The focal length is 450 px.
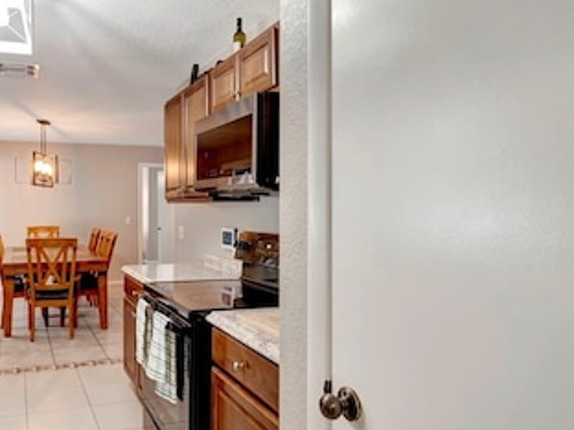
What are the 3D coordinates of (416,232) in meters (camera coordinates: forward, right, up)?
(0.84, 0.20, -0.03)

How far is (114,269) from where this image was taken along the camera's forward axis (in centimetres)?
695

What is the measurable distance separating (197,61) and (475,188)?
2858mm

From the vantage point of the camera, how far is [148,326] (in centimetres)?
207

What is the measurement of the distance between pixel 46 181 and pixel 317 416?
4.81 metres

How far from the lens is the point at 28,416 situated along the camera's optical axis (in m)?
2.48

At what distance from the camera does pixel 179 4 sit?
2313 mm

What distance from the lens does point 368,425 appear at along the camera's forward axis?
3.07 ft

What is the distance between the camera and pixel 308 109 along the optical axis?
3.55ft

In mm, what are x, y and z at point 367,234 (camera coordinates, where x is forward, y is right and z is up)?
(945, 136, -36)

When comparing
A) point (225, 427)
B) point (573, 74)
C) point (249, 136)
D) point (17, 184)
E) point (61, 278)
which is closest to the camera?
point (573, 74)

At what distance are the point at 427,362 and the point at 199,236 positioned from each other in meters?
2.77

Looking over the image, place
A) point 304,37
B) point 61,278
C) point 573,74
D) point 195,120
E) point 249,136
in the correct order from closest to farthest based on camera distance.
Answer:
point 573,74
point 304,37
point 249,136
point 195,120
point 61,278

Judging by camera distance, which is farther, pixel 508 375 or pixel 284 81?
pixel 284 81

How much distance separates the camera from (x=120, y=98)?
13.4 feet

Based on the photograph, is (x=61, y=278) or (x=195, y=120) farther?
(x=61, y=278)

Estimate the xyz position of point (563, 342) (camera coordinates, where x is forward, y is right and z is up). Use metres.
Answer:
(0.67, 0.32, -0.16)

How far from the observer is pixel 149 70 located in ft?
11.0

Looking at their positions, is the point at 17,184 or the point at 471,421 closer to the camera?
the point at 471,421

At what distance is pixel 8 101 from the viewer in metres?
3.90

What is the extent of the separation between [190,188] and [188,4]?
101 cm

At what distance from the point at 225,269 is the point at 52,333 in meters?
2.44

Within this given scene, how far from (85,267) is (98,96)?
5.73 ft
